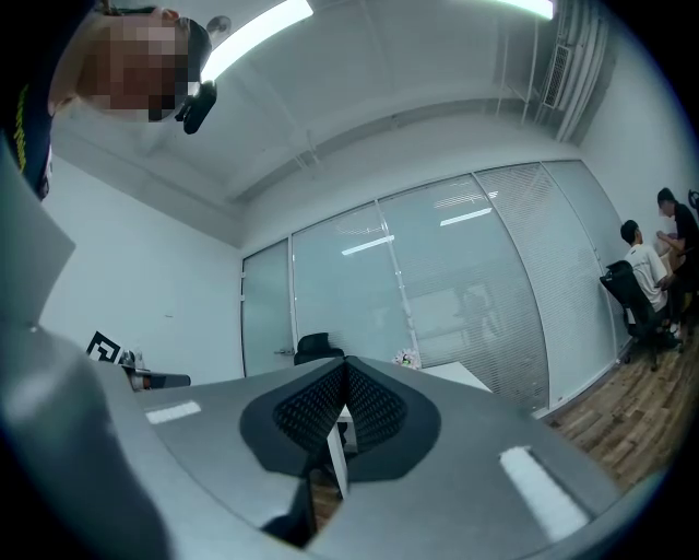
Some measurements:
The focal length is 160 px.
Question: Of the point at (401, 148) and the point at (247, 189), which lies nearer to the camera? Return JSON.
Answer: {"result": "point at (401, 148)"}

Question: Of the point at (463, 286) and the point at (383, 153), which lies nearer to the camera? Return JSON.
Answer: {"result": "point at (463, 286)"}

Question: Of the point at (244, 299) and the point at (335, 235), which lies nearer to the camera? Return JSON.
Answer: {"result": "point at (335, 235)"}

